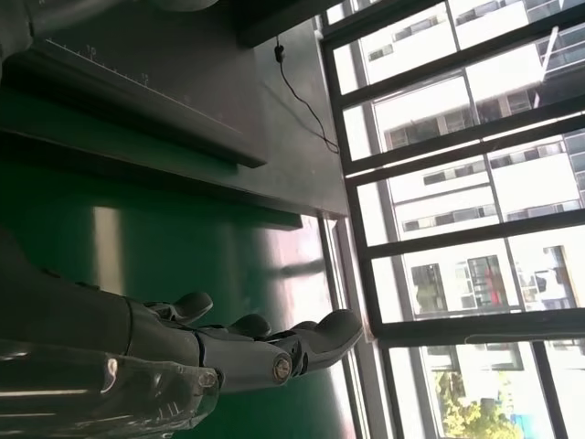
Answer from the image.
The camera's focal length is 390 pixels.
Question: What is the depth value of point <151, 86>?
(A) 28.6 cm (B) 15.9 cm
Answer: A

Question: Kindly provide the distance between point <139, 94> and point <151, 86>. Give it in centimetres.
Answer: 1.6 cm

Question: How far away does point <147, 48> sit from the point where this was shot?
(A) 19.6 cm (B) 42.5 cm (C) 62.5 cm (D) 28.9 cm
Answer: D

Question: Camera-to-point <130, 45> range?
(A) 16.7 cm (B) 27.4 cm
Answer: B

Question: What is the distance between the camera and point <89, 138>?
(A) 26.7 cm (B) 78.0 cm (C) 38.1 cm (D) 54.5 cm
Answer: A

